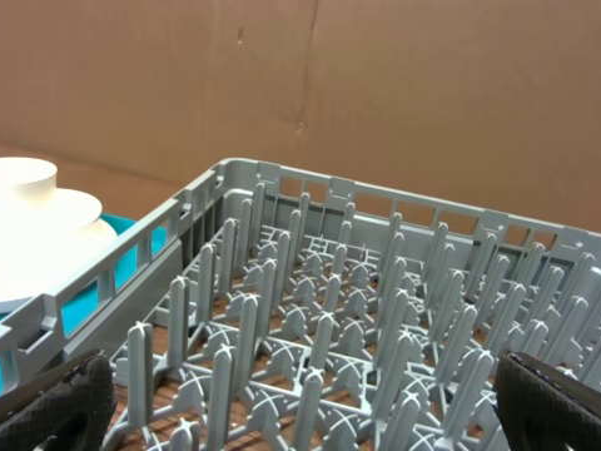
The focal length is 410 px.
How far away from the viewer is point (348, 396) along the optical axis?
0.32 meters

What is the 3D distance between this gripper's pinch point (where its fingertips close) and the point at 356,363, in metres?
0.25

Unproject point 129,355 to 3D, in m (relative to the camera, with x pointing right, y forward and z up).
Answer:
(-0.098, 0.234, -0.075)

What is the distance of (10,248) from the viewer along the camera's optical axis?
36.9 centimetres

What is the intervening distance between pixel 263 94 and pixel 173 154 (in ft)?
0.59

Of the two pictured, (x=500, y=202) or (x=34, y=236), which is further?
(x=500, y=202)

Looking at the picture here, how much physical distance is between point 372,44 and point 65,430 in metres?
0.54

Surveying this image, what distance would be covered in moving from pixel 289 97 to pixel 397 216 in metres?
0.23

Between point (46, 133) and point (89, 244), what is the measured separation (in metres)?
0.41

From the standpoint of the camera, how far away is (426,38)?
50.1 cm

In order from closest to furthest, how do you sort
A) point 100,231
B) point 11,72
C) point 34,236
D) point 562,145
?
point 34,236, point 100,231, point 562,145, point 11,72

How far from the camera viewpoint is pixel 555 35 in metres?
0.47

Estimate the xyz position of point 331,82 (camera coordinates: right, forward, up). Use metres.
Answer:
(0.042, 0.548, 0.194)

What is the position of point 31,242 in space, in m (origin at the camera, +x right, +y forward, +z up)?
(-0.247, 0.374, -0.016)

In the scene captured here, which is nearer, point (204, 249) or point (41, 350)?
point (41, 350)

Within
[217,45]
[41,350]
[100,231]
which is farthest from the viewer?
[217,45]

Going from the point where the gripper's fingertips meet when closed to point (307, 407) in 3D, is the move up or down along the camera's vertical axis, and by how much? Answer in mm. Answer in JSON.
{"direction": "down", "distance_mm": 67}

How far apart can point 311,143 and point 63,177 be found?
39.3 centimetres

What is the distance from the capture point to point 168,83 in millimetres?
607

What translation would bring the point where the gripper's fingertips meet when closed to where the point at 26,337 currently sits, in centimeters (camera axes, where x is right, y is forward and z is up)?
(-15.2, 12.9, -2.7)

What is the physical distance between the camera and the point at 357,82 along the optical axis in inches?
21.25

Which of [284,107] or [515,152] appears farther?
[284,107]

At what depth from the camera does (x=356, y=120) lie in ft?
1.83

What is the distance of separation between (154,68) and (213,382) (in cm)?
52.1

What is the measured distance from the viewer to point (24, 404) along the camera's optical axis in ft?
0.22

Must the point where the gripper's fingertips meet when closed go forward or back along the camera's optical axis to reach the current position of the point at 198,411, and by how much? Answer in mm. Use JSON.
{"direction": "forward", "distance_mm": 184}

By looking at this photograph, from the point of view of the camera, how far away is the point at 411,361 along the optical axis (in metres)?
0.36
